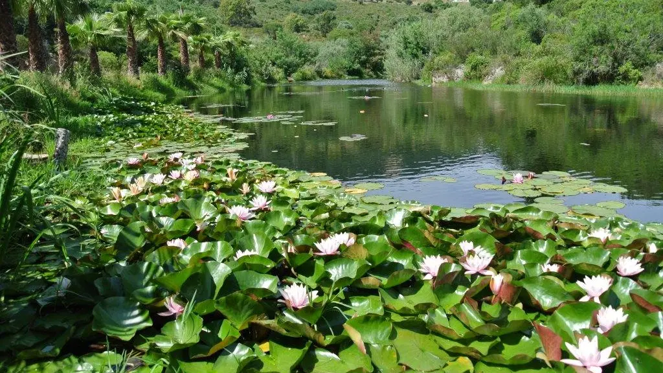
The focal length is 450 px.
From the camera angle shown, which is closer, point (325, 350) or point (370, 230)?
point (325, 350)

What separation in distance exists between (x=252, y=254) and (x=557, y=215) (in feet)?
6.34

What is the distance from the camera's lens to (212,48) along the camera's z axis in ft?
92.6

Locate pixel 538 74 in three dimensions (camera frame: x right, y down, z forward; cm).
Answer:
(874, -472, 1911)

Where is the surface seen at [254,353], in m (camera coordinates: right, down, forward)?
(-0.23, 0.49, 1.32)

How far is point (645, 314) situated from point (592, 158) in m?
4.70

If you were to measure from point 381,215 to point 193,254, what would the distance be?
3.53ft

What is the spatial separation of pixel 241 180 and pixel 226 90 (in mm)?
23643

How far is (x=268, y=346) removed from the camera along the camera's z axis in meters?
1.39

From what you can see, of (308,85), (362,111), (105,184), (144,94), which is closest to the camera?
(105,184)

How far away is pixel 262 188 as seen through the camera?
305 centimetres

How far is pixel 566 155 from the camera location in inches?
223

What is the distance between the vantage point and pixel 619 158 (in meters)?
5.34

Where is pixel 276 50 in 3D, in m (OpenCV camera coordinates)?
(-5.26, -12.95, 42.97)

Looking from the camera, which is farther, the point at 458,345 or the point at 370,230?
the point at 370,230

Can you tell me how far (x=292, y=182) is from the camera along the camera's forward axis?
4109 mm

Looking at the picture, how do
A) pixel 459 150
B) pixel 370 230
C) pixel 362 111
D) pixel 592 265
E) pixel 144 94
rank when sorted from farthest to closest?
pixel 144 94 > pixel 362 111 > pixel 459 150 > pixel 370 230 > pixel 592 265

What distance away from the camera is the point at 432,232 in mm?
2229

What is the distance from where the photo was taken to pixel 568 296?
4.92 feet

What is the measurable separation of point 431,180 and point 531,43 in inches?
939

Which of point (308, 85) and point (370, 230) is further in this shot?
point (308, 85)

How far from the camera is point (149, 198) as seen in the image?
9.40ft

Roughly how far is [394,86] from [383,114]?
54.6ft
